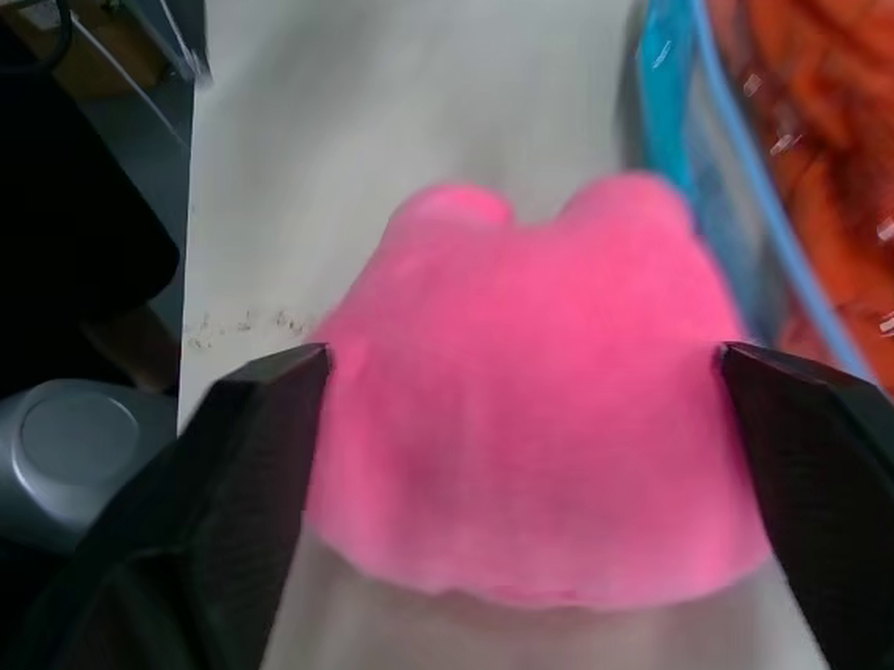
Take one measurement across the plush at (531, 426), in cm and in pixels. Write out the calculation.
Real size ≈ 6.5 cm
Opposite edges: (520, 225), (541, 607)
Apparent size = √((541 − 520)² + (607 − 225)²) = 383 px
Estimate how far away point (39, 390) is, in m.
0.316
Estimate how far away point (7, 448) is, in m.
0.293
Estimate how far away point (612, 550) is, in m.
0.090
